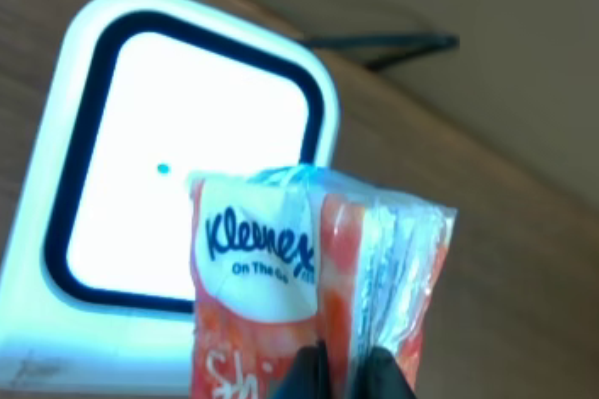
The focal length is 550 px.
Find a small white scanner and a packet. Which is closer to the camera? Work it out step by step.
Small white scanner: at (190, 94), depth: about 16.3 cm
Packet: at (289, 303), depth: about 10.6 cm
Comparison: 10.6 < 16.3
Closer: packet
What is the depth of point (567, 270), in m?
0.385
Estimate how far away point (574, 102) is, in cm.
31.8
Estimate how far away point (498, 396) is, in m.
0.316
